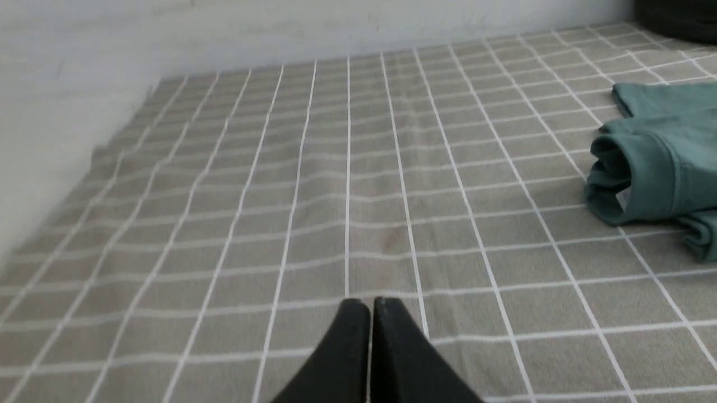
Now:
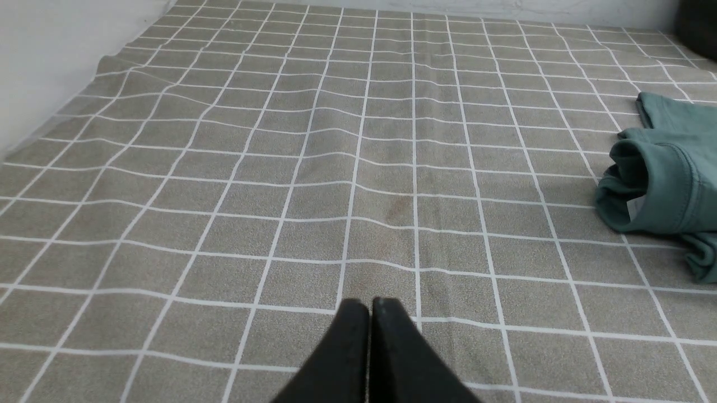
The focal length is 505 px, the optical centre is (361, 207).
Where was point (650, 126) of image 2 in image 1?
[629, 115]
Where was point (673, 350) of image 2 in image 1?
[686, 334]
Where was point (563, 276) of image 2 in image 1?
[566, 278]
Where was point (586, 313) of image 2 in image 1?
[593, 311]
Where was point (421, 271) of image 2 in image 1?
[424, 295]
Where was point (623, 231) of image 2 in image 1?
[618, 223]
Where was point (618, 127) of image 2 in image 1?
[599, 122]
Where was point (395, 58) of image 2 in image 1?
[372, 98]
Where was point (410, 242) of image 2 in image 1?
[409, 269]
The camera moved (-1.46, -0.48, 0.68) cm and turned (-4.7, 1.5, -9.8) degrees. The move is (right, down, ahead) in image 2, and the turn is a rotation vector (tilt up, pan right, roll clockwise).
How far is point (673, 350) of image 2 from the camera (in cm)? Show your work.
Match in image 1: (686, 334)
Lens distortion: small
Corrected for the turn = (686, 334) rotated by (4.7, -1.5, 9.8) degrees = (639, 339)
Shift in x = 639 - 673 = -34 px
Pixels from centre = 639 - 361 = 278 px
Depth = (focal length · move right - pixels from centre · move ahead) / shift = (505 · (-1.46) - 278 · 0.68) / (-34) = (-737.3 - 189.04) / (-34) = -926.34 / (-34) = 27.2 cm
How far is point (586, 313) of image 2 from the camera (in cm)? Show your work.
Match in image 1: (593, 311)
Lens distortion: small
Corrected for the turn = (593, 311) rotated by (4.7, -1.5, 9.8) degrees = (557, 303)
Shift in x = 557 - 586 = -29 px
Pixels from centre = 557 - 361 = 196 px
Depth = (focal length · move right - pixels from centre · move ahead) / shift = (505 · (-1.46) - 196 · 0.68) / (-29) = (-737.3 - 133.28) / (-29) = -870.58 / (-29) = 30.0 cm
